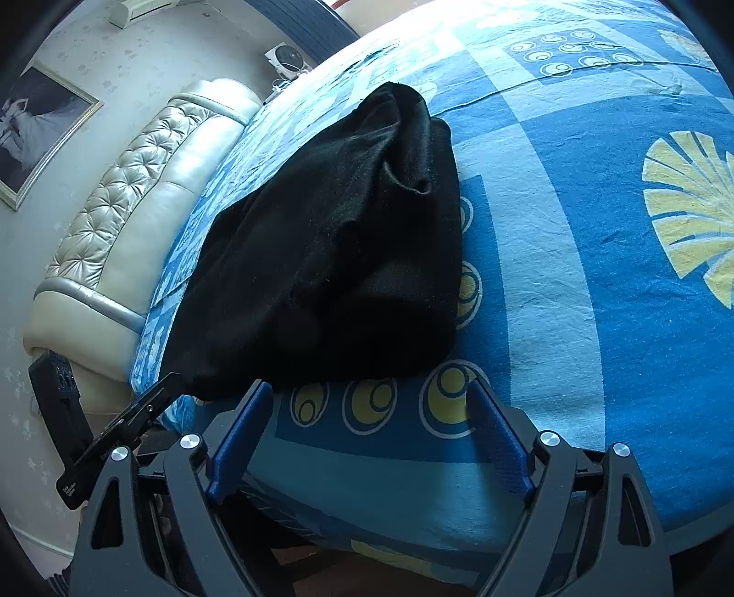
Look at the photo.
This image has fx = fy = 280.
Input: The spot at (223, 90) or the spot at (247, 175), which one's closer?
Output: spot at (247, 175)
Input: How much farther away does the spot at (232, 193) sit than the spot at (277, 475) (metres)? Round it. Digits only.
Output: 0.46
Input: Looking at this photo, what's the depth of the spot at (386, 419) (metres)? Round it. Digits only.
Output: 0.13
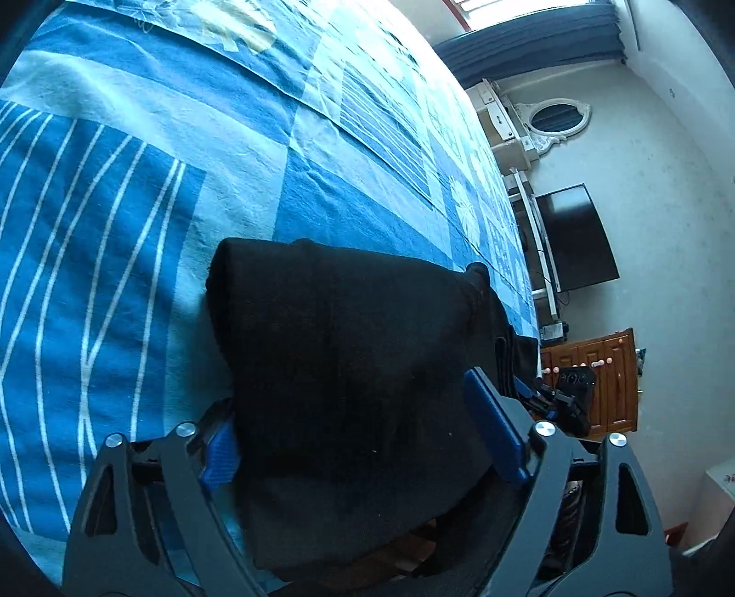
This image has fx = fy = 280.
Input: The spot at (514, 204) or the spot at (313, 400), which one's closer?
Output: spot at (313, 400)
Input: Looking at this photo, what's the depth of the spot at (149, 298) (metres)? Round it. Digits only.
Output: 0.08
